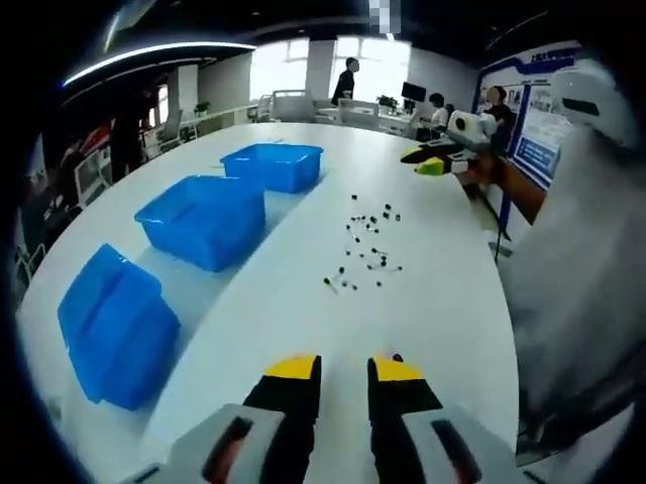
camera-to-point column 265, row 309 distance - 178 mm
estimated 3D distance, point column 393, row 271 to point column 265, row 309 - 135 mm
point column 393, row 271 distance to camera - 224 mm
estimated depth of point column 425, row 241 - 270 mm
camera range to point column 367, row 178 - 403 mm
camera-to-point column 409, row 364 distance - 151 mm
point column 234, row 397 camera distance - 119 mm
